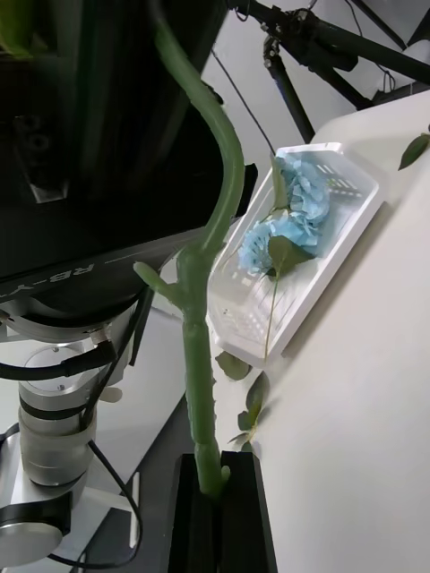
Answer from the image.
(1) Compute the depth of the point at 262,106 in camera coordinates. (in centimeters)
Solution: 207 cm.
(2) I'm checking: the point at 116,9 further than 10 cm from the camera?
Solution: No.
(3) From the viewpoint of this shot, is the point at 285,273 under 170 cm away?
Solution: Yes.
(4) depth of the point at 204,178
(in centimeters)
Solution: 12 cm.
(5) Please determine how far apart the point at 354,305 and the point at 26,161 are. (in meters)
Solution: 0.49 m.
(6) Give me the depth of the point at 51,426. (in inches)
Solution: 12 in.
